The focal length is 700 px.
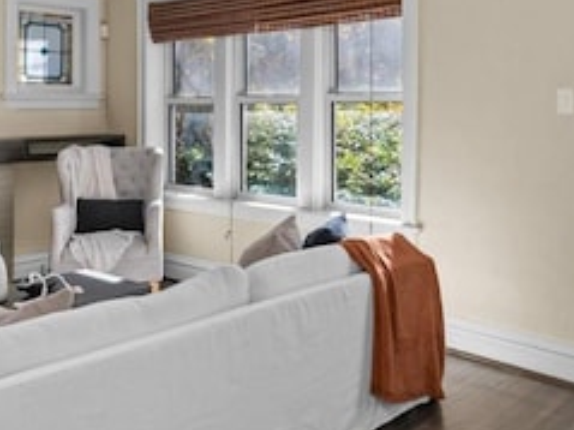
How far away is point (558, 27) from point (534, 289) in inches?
49.1

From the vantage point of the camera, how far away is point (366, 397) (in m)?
2.85

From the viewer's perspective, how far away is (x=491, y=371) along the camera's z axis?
3.55 metres

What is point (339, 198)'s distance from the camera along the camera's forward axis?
442 centimetres

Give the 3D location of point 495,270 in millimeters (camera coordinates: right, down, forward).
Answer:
(1039, 254, 3555)

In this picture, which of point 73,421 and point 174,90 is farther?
point 174,90

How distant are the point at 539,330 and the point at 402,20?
1732 millimetres

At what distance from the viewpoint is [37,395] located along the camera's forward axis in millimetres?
1770

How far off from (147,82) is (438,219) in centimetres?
272

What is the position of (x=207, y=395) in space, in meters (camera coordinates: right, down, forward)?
(-0.24, 0.52, 2.19)

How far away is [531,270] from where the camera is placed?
342 centimetres

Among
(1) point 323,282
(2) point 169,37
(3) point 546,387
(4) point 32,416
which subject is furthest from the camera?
(2) point 169,37

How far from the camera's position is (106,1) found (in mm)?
5641

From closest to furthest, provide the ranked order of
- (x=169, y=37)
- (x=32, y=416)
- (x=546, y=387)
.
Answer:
(x=32, y=416)
(x=546, y=387)
(x=169, y=37)

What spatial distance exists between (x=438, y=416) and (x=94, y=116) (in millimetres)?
3853

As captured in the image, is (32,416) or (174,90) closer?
(32,416)

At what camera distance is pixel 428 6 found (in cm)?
361

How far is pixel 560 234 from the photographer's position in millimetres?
3296

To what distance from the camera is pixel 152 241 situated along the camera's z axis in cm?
483

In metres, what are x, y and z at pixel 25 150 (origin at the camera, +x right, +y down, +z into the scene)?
(-1.87, -0.48, 4.99)

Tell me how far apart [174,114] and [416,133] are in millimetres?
2352

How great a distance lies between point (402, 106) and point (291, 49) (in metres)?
1.04

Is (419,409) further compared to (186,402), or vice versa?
(419,409)
